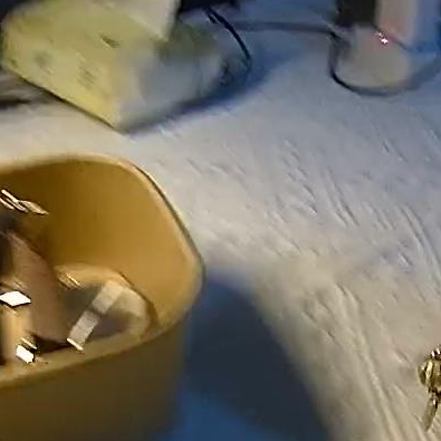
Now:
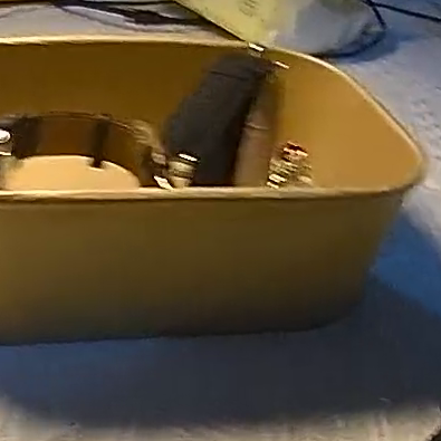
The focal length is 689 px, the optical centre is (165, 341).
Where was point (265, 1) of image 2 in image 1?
[100, 72]
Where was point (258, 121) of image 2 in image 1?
[11, 287]
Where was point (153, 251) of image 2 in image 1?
out of view
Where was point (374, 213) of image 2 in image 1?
[138, 360]
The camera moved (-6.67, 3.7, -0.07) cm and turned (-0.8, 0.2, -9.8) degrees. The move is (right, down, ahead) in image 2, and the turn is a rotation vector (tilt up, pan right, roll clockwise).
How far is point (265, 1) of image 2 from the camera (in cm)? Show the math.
Match in image 1: (100, 72)
Lens distortion: too large to triangulate
Depth: about 35.5 cm
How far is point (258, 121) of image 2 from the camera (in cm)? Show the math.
Match in image 1: (11, 287)
Lens distortion: too large to triangulate
Depth: about 19.4 cm
